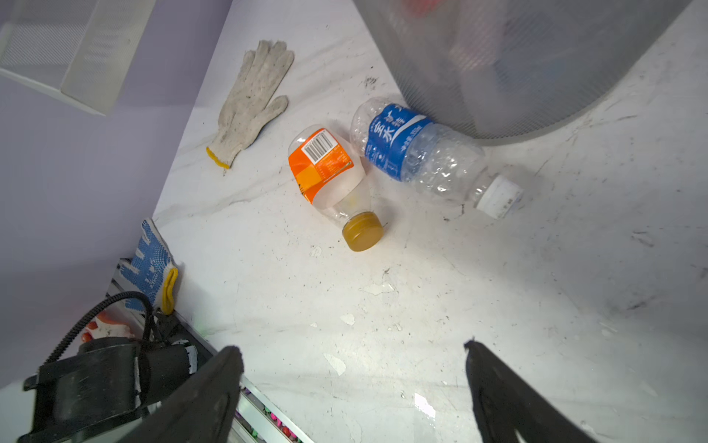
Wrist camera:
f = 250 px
From the camera's perspective, is 'to the right of the cap near 362,233' a wrong description of where the glove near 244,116 is?
Answer: Yes.
If the image were flipped top-to-bottom, would the blue-labelled bottle near 431,157 lie to the left or right of the glove?
Answer: Right.
Of the glove and the blue-labelled bottle near 431,157, is the blue-labelled bottle near 431,157 the one that isn't nearer the camera?
Answer: No.
Would an on-camera flash light the glove less strongly than the cap near 362,233?
Answer: Yes.
